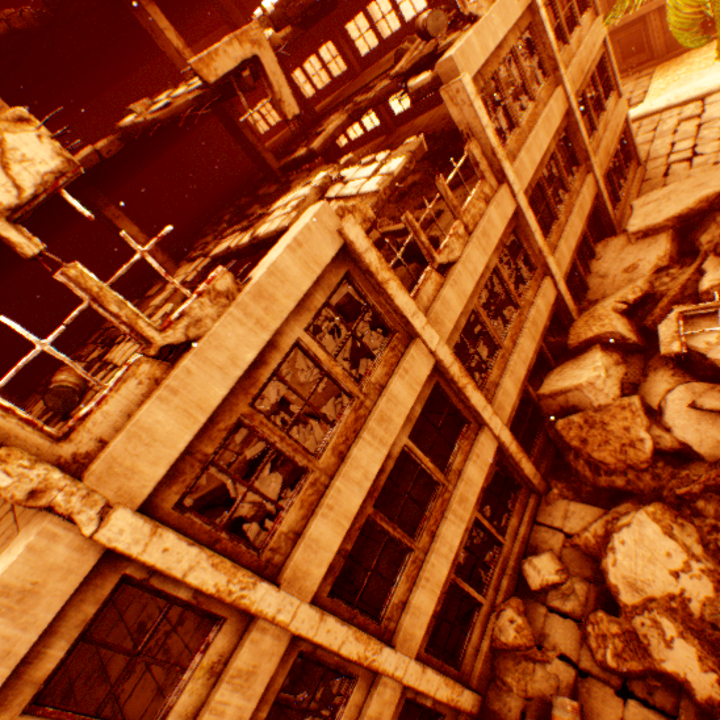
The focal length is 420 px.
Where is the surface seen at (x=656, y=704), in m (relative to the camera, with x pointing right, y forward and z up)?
(5.35, 7.66, -6.19)

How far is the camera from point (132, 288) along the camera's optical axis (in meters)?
15.1

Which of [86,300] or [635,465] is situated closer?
[86,300]

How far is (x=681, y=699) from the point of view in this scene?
24.5 ft

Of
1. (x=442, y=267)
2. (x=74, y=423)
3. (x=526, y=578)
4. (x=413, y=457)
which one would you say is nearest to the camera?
(x=74, y=423)

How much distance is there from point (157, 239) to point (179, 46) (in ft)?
34.2

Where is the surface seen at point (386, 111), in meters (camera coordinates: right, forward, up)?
(1.40, 20.98, 12.79)

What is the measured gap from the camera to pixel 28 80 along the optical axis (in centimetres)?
1169

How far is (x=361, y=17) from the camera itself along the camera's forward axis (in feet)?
215

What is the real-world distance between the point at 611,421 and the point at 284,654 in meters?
8.13

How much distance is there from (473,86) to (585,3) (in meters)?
9.48

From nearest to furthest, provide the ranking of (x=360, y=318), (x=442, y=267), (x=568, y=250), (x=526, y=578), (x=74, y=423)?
(x=74, y=423), (x=360, y=318), (x=442, y=267), (x=526, y=578), (x=568, y=250)

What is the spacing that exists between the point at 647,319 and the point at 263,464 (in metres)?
10.6

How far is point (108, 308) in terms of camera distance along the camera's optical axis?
473cm

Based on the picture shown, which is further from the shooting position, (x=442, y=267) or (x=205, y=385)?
(x=442, y=267)

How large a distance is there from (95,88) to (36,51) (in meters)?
6.30

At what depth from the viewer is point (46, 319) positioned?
53.7 ft

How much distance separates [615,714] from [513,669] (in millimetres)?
1959

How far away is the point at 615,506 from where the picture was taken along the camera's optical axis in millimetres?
9682

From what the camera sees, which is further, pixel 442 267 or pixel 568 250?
pixel 568 250

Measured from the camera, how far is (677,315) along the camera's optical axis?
10041 mm

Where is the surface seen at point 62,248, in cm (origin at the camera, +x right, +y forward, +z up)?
(-1154, 1660, 436)

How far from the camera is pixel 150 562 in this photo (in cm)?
487
